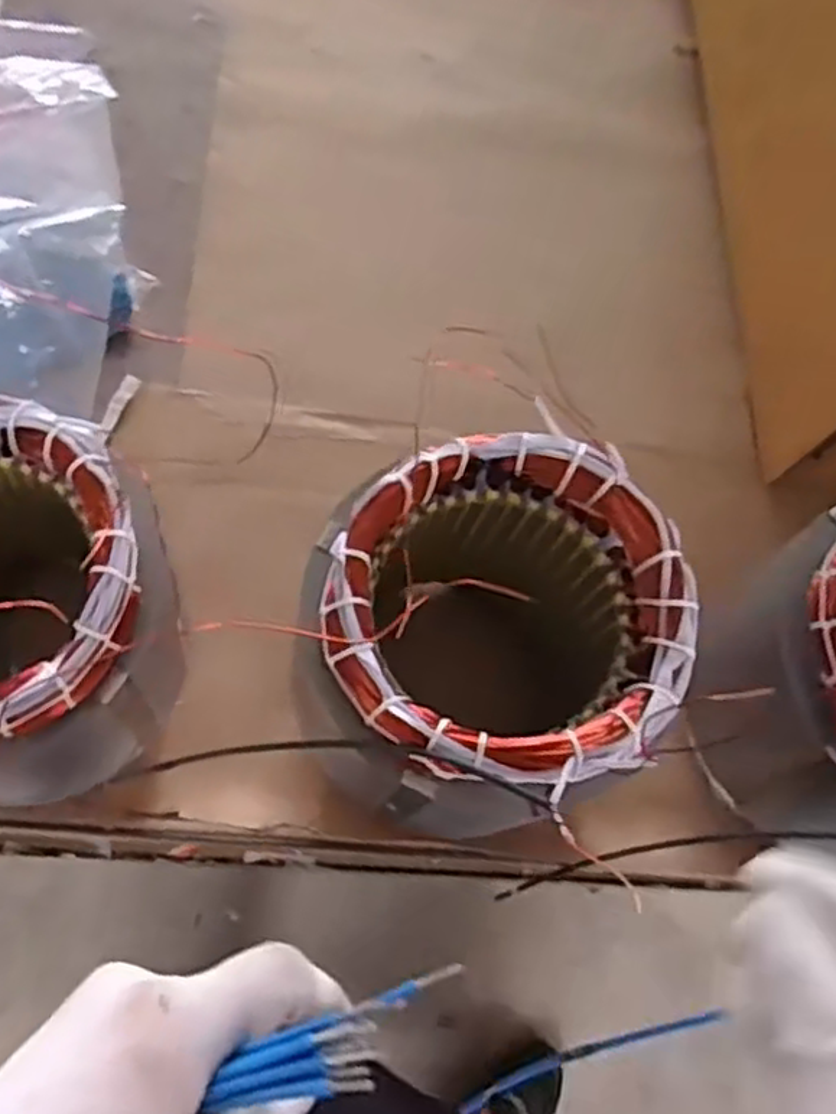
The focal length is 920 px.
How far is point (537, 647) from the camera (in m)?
0.33
